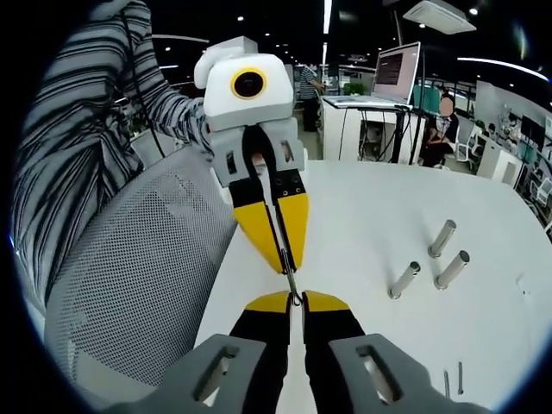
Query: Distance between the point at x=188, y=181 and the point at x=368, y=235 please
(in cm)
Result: Straight line: 30.0 cm.
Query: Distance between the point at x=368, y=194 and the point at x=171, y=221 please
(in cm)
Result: Straight line: 36.1 cm.
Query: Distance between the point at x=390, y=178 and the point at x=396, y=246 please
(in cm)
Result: Straight line: 22.8 cm.
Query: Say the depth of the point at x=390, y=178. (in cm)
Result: Looks like 40.2 cm.
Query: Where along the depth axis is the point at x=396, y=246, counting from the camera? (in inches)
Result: Close to 9.6 in.
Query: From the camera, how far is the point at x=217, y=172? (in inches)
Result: 5.0 in, roughly.
